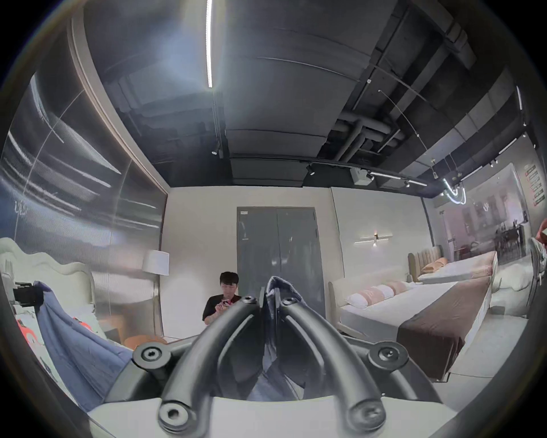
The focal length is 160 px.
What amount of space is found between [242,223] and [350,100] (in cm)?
298.2

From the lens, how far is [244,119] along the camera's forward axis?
5.242 feet

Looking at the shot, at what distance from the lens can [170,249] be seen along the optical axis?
2.410 meters

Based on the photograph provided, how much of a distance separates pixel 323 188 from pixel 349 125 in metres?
1.390

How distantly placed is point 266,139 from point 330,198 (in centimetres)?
186.1

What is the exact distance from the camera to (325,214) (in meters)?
3.044

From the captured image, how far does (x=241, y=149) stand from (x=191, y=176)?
1.480 meters

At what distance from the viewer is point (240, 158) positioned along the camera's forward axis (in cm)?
226.5

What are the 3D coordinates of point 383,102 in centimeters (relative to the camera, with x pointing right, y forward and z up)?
(234.1, 232.6, 249.9)

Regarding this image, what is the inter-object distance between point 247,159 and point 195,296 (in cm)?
228.6

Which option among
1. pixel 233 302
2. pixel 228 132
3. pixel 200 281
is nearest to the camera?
pixel 233 302

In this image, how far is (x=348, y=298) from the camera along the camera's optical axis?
2284 mm

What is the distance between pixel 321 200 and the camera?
312.7cm

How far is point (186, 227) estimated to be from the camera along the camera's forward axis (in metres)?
2.576

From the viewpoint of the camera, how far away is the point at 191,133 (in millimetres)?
2688

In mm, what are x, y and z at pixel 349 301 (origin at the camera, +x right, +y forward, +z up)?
(1217, 2213, -1306)

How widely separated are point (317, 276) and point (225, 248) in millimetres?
1643

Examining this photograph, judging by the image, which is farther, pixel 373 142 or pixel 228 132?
pixel 373 142

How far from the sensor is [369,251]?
291.3 centimetres

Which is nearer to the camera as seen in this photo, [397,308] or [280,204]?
[397,308]

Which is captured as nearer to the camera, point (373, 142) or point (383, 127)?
point (383, 127)

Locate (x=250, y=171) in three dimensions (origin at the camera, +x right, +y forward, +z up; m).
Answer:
(-0.386, 2.630, 0.809)

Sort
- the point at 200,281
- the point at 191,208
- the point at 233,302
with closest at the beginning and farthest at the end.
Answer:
the point at 233,302, the point at 200,281, the point at 191,208
